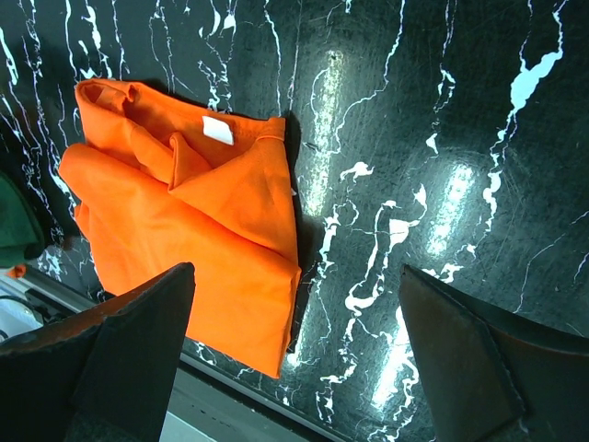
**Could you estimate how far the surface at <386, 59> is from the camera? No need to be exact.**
Approx. 20 cm.

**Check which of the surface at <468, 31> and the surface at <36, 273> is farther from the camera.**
The surface at <36, 273>.

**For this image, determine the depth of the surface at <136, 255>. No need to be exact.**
Approx. 34 cm.

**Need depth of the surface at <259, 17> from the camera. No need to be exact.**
Approx. 22 cm.

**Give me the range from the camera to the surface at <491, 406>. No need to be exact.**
Approx. 8 cm.

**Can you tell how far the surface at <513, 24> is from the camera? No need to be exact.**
Approx. 17 cm.

